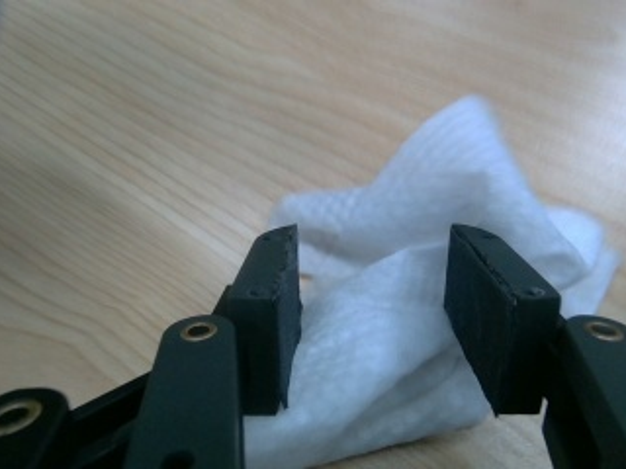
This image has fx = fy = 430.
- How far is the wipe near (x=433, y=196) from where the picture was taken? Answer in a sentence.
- The depth of the wipe near (x=433, y=196) is 11.0 cm.
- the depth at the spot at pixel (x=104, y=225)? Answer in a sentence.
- The spot at pixel (x=104, y=225) sits 13.1 cm from the camera.
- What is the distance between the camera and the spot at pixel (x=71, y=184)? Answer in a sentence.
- From the viewpoint of this photo, the spot at pixel (x=71, y=184) is 13.9 cm away.
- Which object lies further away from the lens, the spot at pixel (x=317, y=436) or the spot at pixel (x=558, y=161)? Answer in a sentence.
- Between the spot at pixel (x=558, y=161) and the spot at pixel (x=317, y=436), the one that lies farther from the camera is the spot at pixel (x=558, y=161).
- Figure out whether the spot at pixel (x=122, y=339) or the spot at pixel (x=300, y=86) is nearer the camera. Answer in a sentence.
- Of the spot at pixel (x=300, y=86) and the spot at pixel (x=122, y=339), the lower depth value goes to the spot at pixel (x=122, y=339).
